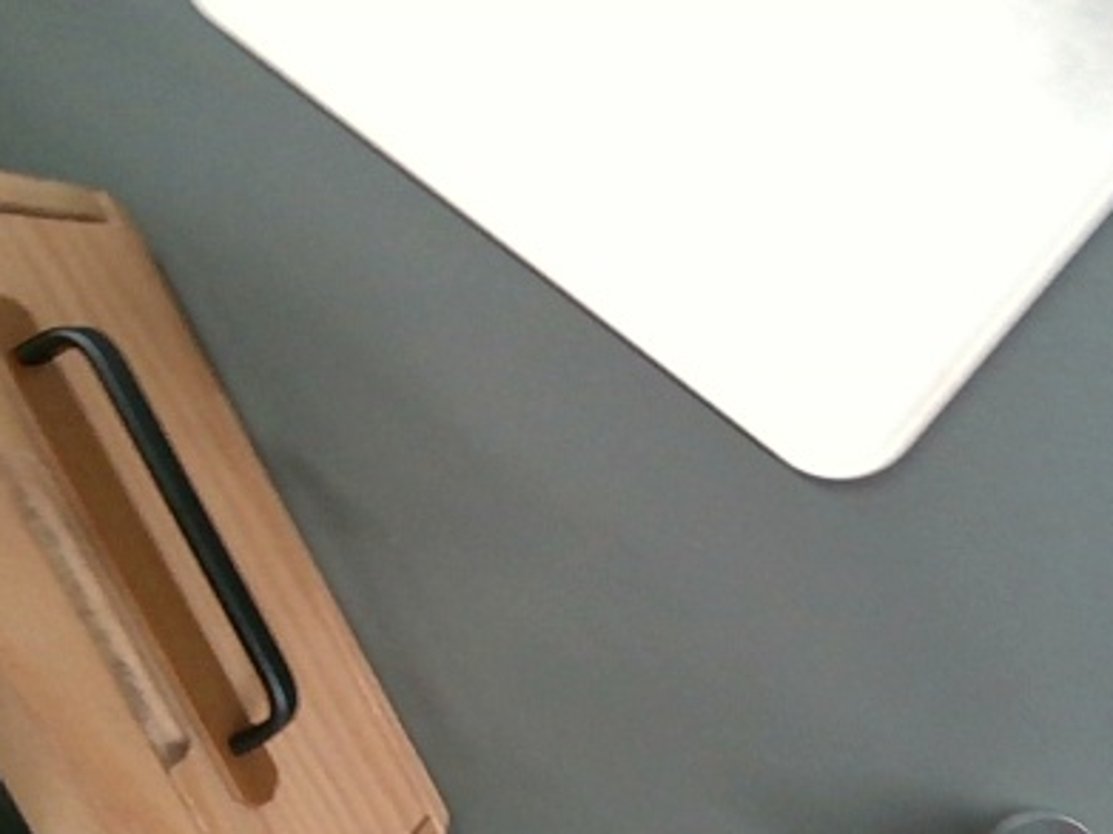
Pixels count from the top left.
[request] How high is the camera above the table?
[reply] Approximately 49.0 centimeters.
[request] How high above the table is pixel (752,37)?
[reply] Approximately 0.0 centimeters.
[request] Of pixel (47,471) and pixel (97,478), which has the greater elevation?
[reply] Pixel (47,471).
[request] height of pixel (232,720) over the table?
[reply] Approximately 12.8 centimeters.
